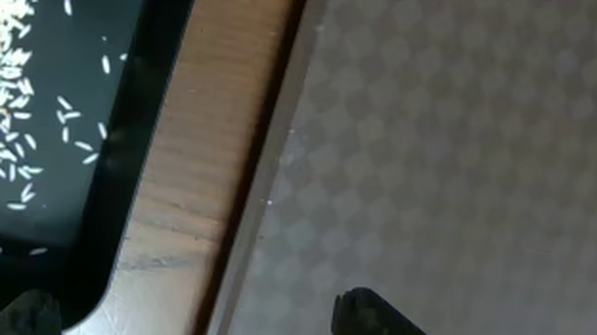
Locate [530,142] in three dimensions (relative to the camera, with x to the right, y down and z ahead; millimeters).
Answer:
(109, -13, 321)

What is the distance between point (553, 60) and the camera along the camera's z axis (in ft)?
1.027

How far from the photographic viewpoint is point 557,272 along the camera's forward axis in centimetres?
34.9

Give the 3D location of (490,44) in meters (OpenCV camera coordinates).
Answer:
(0.086, -0.057, 0.297)

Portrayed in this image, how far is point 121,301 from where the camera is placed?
0.872 feet

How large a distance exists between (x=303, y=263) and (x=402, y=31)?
112 mm

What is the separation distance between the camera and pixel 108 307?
10.40 inches

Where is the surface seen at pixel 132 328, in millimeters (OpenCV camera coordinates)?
(-73, 70, 271)

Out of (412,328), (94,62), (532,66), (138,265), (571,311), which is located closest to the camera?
(412,328)

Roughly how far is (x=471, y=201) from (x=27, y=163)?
20.5cm

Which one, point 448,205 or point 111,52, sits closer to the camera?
point 111,52

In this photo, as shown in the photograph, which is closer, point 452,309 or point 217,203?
point 217,203

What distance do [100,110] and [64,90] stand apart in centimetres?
1.6

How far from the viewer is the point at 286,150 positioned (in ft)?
0.892

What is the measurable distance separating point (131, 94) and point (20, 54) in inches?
1.77

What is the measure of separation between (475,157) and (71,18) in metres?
0.196

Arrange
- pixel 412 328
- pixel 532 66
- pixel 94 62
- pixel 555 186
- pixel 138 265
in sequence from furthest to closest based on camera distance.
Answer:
pixel 555 186, pixel 532 66, pixel 138 265, pixel 94 62, pixel 412 328

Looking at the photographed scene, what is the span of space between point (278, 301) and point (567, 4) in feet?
0.630

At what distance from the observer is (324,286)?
0.298 meters

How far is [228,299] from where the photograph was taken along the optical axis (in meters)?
0.281

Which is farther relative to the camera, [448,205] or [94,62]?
[448,205]

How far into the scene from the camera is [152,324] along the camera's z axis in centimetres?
27.4

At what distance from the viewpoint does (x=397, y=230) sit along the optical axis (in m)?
0.305
